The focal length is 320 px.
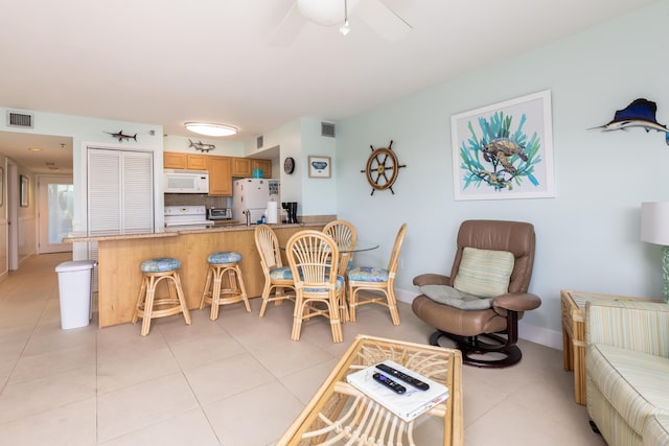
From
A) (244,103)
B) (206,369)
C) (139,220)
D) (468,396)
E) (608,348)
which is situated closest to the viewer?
(608,348)

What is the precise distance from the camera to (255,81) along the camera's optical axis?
3.20 meters

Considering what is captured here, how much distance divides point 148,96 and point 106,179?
1.70 metres

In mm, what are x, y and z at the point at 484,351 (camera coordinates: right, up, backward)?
(1116, -957, -2393)

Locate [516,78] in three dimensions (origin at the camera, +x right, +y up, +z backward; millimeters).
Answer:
(1544, 1221, -2721)

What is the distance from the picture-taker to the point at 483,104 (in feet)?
9.69

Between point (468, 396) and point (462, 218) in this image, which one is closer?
point (468, 396)

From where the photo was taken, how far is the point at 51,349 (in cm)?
261

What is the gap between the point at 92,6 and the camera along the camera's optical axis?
6.51 ft

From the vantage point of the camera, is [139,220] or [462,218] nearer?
[462,218]

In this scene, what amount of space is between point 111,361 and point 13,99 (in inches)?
128

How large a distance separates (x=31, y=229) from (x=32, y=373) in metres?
7.69

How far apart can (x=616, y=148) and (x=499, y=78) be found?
110 centimetres

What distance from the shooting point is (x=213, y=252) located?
12.3 ft

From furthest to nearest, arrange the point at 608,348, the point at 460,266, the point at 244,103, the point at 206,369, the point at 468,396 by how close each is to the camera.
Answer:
the point at 244,103 > the point at 460,266 > the point at 206,369 > the point at 468,396 > the point at 608,348

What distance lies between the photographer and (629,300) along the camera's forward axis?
183 cm

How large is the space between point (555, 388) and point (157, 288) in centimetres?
363

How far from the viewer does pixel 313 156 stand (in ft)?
14.8

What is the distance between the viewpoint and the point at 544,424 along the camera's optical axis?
1.64 metres

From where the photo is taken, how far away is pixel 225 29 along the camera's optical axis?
7.42 feet

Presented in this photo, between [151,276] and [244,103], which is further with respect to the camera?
[244,103]

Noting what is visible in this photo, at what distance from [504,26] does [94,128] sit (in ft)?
16.2

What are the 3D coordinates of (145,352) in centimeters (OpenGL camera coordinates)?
(-149, -102, -253)
